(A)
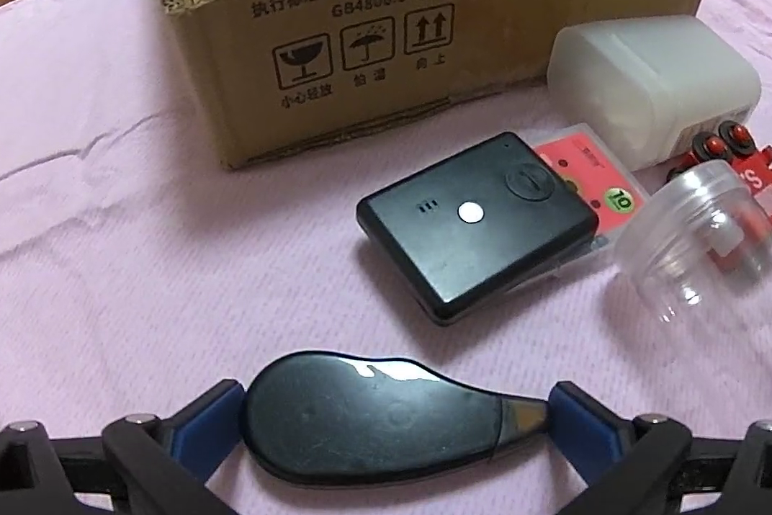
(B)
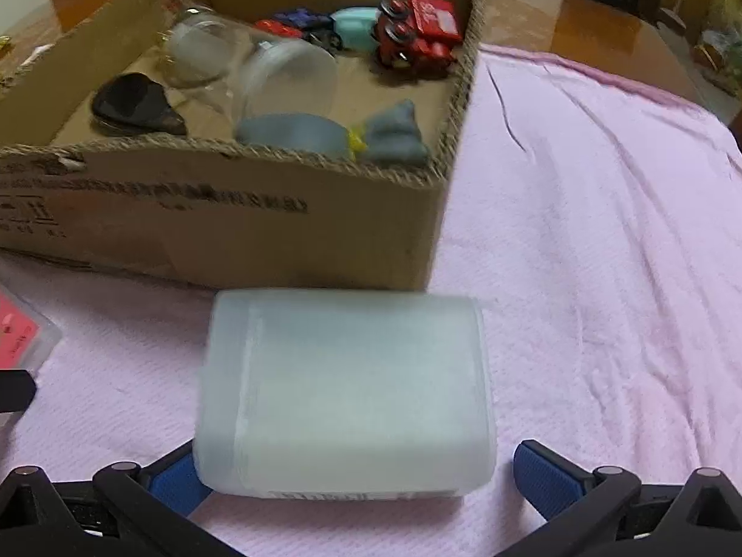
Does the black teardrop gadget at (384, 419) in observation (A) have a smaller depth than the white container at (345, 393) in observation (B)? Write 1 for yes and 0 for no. 0
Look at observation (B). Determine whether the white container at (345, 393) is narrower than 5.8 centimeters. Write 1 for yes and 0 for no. 0
